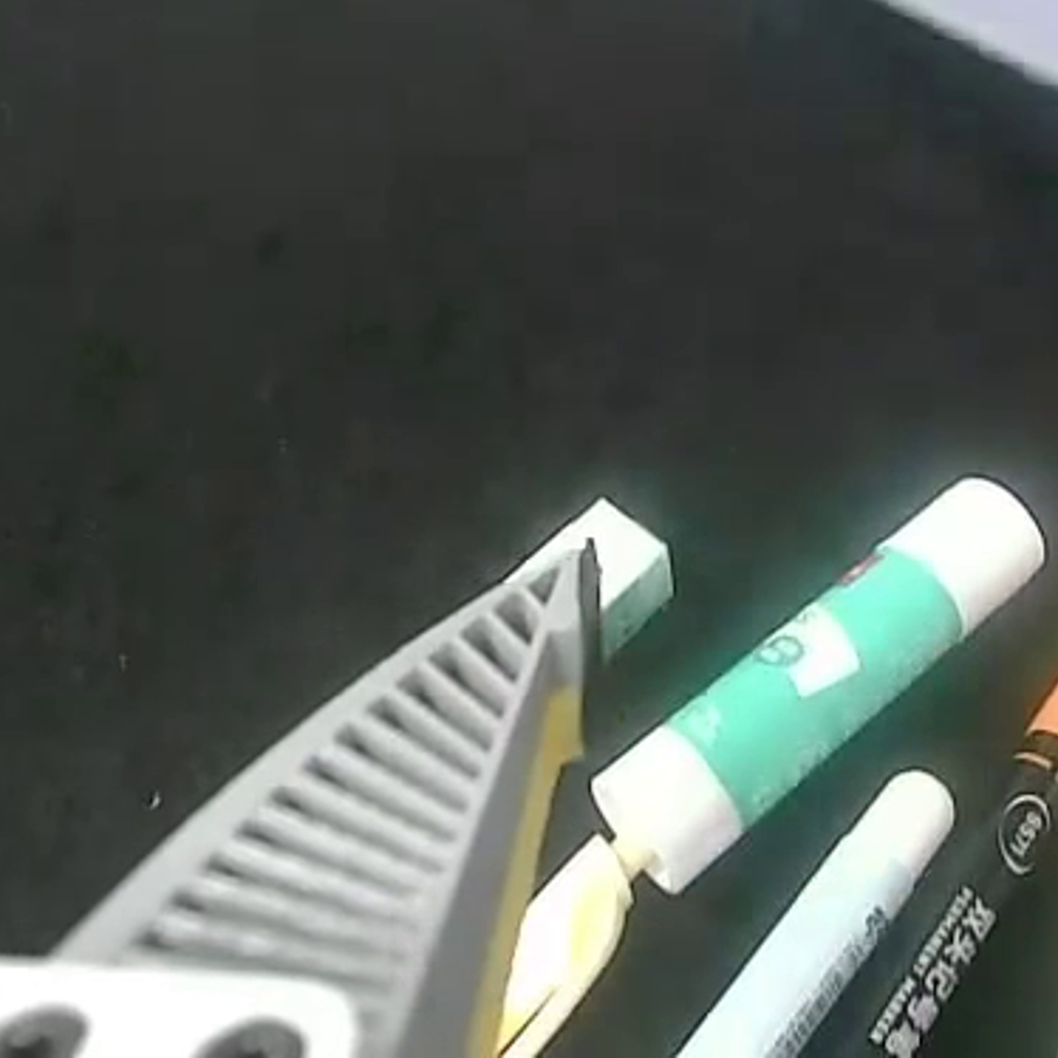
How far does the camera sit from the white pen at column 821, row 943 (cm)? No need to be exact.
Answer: 18
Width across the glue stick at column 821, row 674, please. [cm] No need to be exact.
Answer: 2
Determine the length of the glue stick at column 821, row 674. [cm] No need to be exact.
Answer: 9
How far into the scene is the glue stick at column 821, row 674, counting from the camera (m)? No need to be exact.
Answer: 0.20
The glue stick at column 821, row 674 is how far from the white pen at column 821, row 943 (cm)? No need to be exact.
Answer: 4
